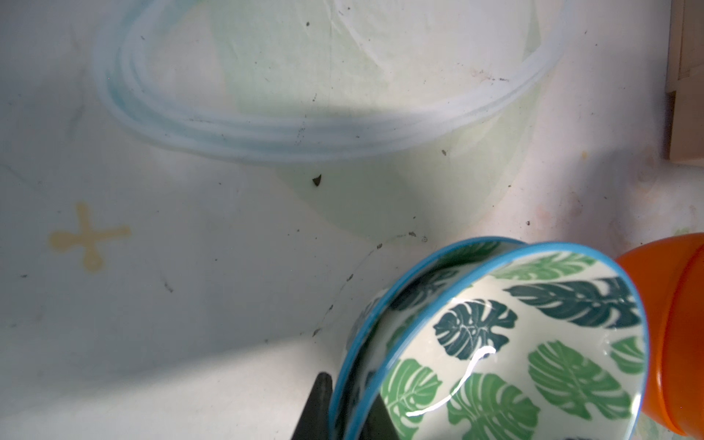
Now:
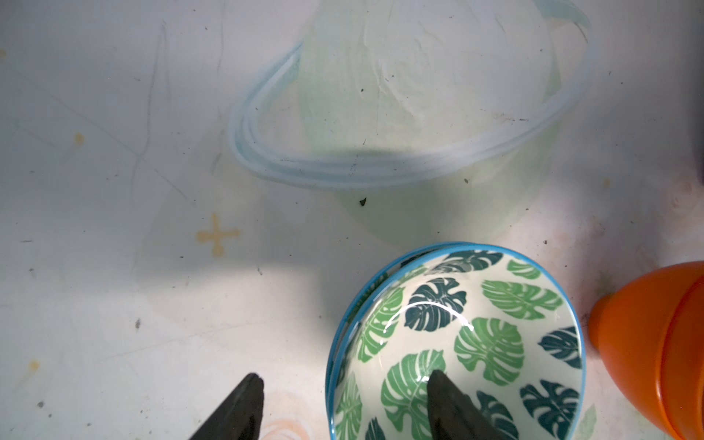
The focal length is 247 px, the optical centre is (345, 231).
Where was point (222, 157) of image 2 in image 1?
[85, 114]
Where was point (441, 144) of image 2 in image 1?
[414, 105]
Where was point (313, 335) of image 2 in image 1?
[259, 367]
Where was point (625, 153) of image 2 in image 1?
[599, 123]
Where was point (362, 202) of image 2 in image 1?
[316, 181]
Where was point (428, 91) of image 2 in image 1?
[395, 34]
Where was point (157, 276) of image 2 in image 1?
out of view
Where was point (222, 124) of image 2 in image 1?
[81, 59]
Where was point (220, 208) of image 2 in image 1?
[89, 195]
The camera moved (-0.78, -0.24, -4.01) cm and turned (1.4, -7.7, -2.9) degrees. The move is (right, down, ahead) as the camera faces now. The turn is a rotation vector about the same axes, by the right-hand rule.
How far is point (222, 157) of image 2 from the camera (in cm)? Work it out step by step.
Same point in image 1: (85, 114)
Lens distortion: small
Corrected for the turn = (85, 114) rotated by (-1.4, 7.7, 2.9) degrees = (154, 124)
Shift in x = 154 - 222 = -68 px
Pixels from centre = 154 - 345 = -191 px
Depth = (focal length * move right - pixels from centre * move ahead) / shift = (247 * (-0.78) - (-191) * (-4.01)) / (-68) = (-192.66 - 765.91) / (-68) = -958.57 / (-68) = 14.1 cm
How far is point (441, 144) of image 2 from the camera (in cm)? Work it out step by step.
Same point in image 1: (414, 105)
Lens distortion: small, but non-square pixels can throw off triangulation
Depth ~ 16.9 cm
